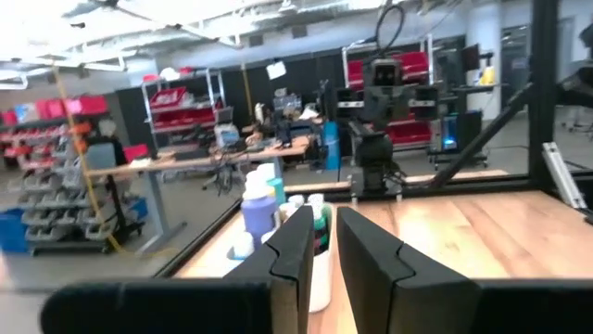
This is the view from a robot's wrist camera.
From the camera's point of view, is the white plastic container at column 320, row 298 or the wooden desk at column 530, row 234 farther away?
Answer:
the wooden desk
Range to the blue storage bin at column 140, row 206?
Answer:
325.1 centimetres
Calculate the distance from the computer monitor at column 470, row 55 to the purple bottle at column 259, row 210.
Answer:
414.8 centimetres
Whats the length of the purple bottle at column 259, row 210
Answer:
7.3 centimetres
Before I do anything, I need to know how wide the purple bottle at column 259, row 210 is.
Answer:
4.7 centimetres
